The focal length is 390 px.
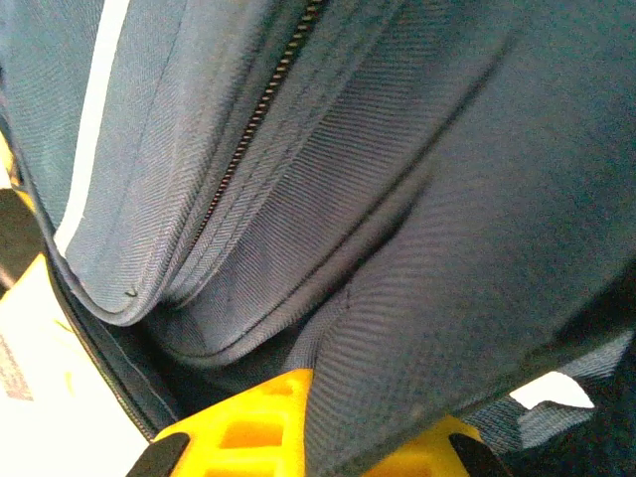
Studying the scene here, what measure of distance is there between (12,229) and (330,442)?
0.776ft

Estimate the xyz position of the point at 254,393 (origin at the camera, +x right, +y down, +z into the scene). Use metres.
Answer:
(-0.013, 0.030, 0.077)

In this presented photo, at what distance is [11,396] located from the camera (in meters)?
0.54

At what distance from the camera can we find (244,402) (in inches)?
2.88

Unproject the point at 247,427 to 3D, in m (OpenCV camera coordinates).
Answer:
(-0.013, 0.034, 0.071)

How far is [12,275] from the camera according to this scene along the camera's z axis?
0.21 meters

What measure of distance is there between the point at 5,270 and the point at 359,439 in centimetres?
23.6

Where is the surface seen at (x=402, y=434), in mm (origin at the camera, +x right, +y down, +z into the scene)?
(13, 29, 58)

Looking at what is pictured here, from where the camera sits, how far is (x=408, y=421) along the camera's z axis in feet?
0.19

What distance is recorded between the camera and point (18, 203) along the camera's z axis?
219 millimetres

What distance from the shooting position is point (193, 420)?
0.221 feet

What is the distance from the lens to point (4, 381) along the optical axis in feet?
1.77

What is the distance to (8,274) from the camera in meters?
0.21

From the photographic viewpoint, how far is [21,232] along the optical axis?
0.22 m
